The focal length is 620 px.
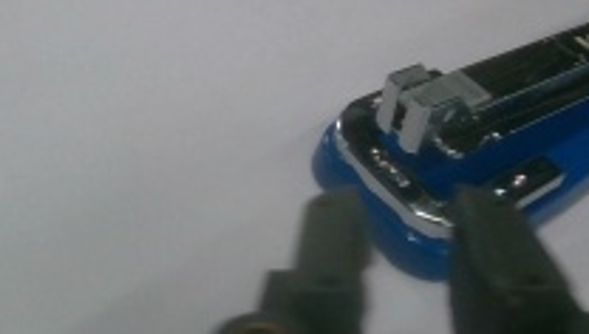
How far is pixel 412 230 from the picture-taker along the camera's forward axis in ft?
0.485

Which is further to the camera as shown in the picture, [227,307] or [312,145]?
[312,145]

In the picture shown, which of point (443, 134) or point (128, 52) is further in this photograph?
point (128, 52)

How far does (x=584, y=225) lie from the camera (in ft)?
0.545

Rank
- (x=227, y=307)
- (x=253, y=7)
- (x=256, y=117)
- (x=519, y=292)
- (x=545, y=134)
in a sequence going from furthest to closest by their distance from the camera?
(x=253, y=7) > (x=256, y=117) > (x=545, y=134) > (x=227, y=307) > (x=519, y=292)

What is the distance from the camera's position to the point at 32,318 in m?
0.137

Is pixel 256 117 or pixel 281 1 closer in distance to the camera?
pixel 256 117

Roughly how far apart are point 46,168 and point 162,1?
0.281 feet

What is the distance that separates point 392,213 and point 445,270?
0.019 m

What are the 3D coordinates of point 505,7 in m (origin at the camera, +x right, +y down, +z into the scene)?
(0.085, -0.064, 0.243)

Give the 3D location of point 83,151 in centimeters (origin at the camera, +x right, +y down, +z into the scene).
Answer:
(-5.7, -0.4, 17.3)

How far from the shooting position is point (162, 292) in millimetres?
143

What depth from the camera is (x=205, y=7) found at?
22.6cm

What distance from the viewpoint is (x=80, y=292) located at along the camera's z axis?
142 mm

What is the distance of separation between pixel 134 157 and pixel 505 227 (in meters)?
0.112

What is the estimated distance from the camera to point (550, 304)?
7.2 cm

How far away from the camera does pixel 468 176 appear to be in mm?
154

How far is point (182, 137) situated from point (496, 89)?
0.088 m

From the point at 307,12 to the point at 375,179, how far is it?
0.098m

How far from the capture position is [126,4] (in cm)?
22.3

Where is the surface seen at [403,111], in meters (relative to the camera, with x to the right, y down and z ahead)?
(0.026, -0.013, 0.144)

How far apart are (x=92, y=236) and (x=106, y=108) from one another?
0.154ft

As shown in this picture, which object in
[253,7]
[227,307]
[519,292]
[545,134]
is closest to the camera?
[519,292]
